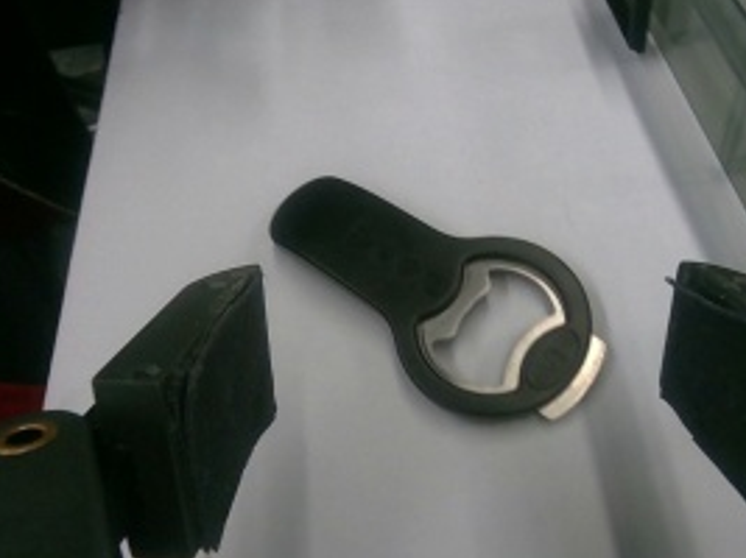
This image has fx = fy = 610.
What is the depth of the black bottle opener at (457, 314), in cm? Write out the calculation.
True size ≈ 7.2 cm
Edge pixels: (323, 270), (602, 363)
Apparent size = √((602 - 323)² + (363 - 270)²) = 294 px
Depth = focal length · true size / apparent size = 610 · 7.2 / 294 = 14.9 cm
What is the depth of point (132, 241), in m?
0.193
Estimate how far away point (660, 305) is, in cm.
14.3
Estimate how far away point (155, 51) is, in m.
0.238
